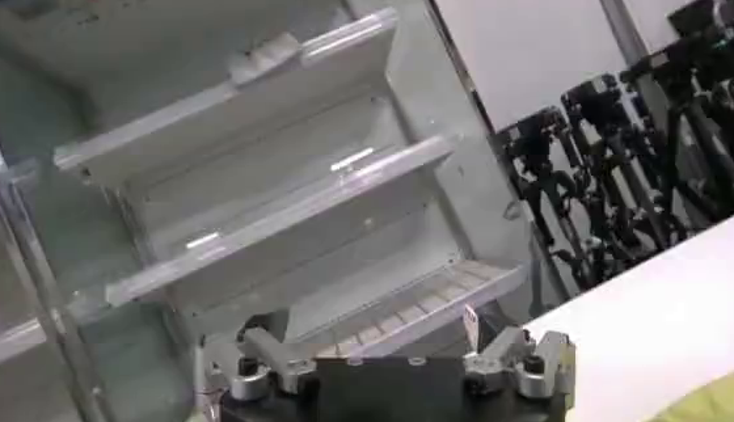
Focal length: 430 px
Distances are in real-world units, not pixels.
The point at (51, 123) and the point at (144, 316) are 55.2 cm apart.
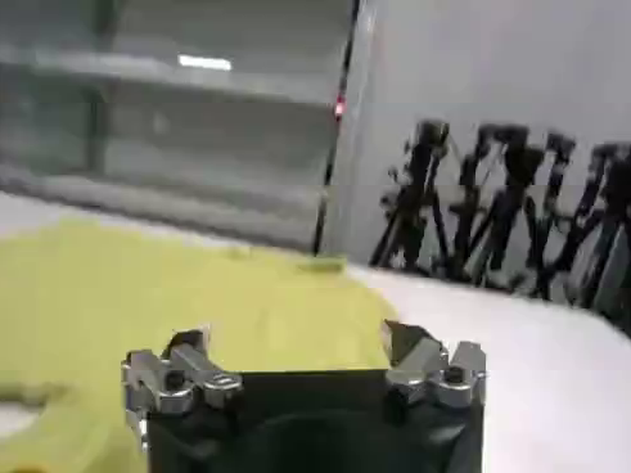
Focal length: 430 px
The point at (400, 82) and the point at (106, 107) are 98.7 cm apart.
